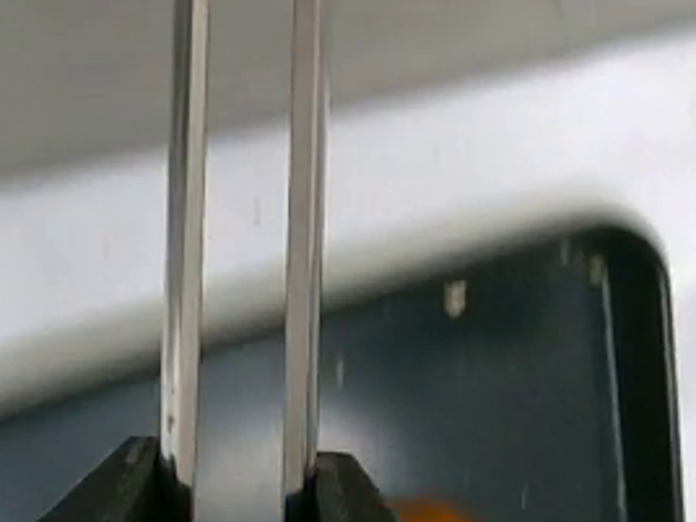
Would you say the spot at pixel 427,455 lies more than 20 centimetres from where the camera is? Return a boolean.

True

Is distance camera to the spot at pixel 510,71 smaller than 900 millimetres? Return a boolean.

True

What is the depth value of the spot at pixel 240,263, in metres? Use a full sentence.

From the lens, the spot at pixel 240,263 is about 0.372 metres away.

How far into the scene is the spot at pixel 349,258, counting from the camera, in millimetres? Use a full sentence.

The depth of the spot at pixel 349,258 is 395 millimetres.

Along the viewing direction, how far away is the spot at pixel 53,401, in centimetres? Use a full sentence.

The distance from the camera to the spot at pixel 53,401 is 33.4 centimetres.

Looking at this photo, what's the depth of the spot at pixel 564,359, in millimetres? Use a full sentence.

From the lens, the spot at pixel 564,359 is about 457 millimetres away.

